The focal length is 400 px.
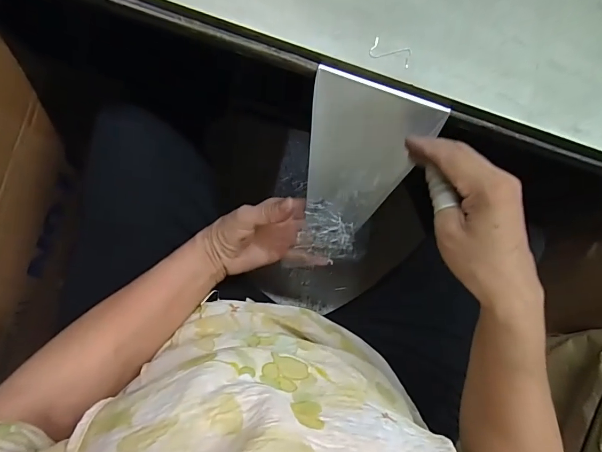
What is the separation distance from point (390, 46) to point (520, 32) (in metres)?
0.121

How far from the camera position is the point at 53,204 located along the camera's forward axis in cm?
56.7

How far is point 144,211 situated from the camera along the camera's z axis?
0.454 meters

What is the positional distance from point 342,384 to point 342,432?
0.178 feet

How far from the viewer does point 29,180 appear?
0.499 meters

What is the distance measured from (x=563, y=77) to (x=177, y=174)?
403 mm

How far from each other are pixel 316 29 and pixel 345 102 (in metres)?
0.065

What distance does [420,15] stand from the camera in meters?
0.335

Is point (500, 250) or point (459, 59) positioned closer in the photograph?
point (500, 250)

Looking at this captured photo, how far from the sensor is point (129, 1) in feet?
1.067

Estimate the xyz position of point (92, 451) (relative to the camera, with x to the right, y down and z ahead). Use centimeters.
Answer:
(-11.3, 12.2, 22.7)

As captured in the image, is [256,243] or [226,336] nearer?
[226,336]

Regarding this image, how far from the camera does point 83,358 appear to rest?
1.096 ft

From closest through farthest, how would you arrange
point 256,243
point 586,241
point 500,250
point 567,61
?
1. point 500,250
2. point 567,61
3. point 256,243
4. point 586,241

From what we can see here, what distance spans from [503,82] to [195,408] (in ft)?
1.128

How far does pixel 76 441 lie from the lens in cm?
24.1

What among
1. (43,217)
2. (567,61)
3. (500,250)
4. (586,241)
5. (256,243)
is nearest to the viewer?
(500,250)

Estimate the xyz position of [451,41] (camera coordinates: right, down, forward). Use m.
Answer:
(0.130, -0.159, 0.339)

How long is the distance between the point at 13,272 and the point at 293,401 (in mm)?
429

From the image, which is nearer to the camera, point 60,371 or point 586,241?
point 60,371

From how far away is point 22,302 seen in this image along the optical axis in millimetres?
568

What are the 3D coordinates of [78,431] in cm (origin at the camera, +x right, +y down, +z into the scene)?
(-13.1, 12.2, 24.9)

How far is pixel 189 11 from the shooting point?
0.326 m
